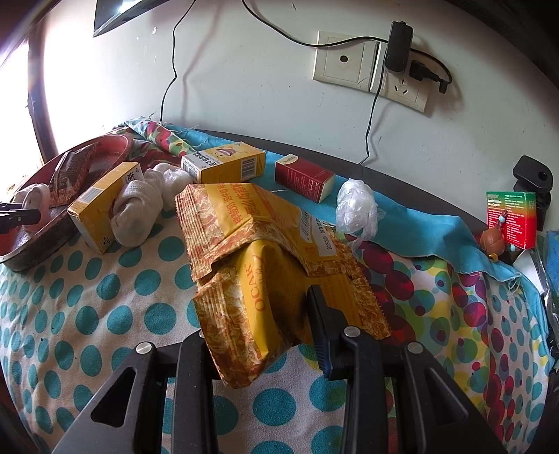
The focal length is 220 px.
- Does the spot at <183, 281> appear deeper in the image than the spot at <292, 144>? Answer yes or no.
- no
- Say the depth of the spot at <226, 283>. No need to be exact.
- 0.08 m
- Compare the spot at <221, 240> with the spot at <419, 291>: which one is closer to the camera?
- the spot at <221, 240>
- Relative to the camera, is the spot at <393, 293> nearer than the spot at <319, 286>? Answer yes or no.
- no
